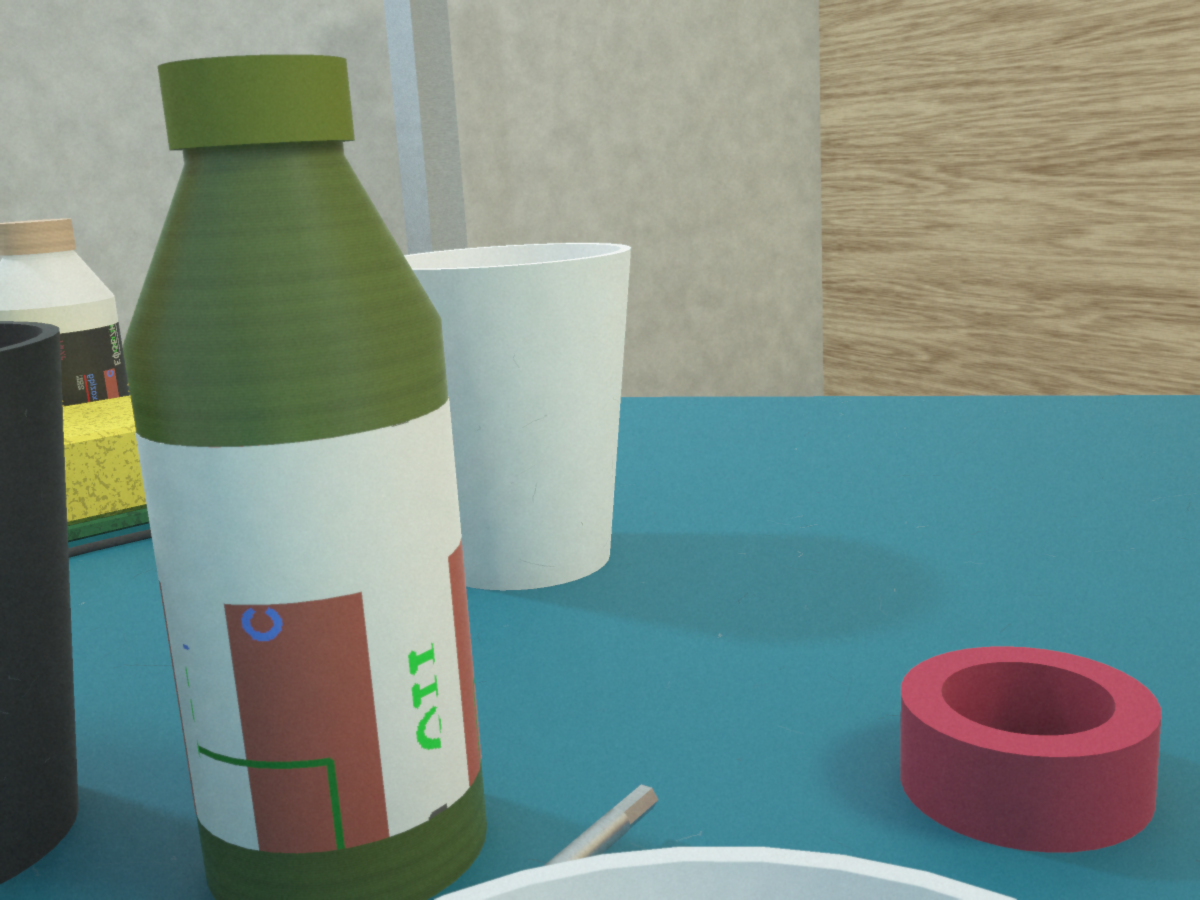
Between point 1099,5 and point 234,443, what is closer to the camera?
point 234,443

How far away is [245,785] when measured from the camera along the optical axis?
0.198 m

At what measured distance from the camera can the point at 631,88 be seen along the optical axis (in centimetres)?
305.2

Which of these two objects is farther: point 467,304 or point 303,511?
point 467,304

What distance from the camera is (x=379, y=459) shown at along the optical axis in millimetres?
189

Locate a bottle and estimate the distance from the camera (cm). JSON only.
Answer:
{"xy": [303, 502], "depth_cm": 18.5}

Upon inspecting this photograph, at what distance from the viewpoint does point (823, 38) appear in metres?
3.299

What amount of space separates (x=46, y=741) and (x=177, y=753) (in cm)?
4.5

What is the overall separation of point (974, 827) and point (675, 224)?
10.029 feet

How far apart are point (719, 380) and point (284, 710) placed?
126.09 inches

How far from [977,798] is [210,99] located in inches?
6.99

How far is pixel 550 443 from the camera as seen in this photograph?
1.125 feet

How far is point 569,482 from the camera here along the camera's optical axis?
35.0 centimetres

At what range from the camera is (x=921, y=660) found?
0.293 meters

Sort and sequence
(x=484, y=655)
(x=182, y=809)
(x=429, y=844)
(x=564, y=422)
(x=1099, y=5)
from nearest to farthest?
(x=429, y=844)
(x=182, y=809)
(x=484, y=655)
(x=564, y=422)
(x=1099, y=5)

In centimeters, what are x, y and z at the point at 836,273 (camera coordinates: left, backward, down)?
(-68.6, -341.8, -51.2)

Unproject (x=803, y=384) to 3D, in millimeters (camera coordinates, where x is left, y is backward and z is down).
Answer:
(-607, -3516, -195)

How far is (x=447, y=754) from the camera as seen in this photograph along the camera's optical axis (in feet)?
0.686
